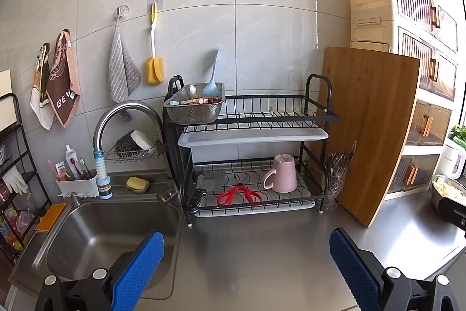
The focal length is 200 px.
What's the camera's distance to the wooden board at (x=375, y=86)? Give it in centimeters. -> About 43.3 centimeters.
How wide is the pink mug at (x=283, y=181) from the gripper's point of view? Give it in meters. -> Somewhere near 0.093 meters.
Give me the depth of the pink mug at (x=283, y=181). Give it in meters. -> Maybe 0.618 meters.
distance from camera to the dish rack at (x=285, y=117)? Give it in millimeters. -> About 423 millimeters from the camera.
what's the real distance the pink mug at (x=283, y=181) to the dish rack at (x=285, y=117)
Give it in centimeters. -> I'd say 24.5 centimeters.
